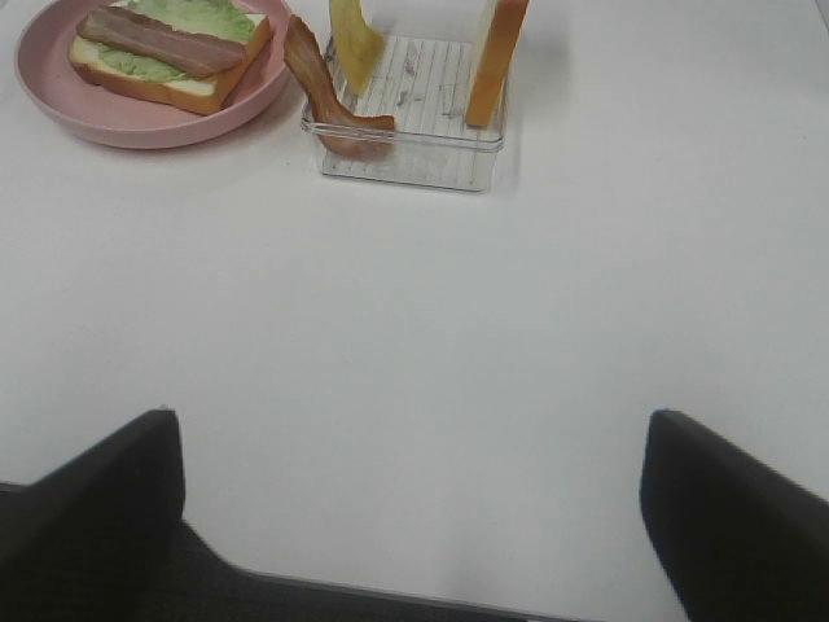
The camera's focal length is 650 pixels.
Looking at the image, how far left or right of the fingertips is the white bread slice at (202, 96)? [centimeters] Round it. Left by 14 centimeters
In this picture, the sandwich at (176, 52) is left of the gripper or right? Left
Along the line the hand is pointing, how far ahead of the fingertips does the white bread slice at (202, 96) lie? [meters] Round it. 0.38 meters
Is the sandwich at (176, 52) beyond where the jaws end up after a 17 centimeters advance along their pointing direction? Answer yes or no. Yes
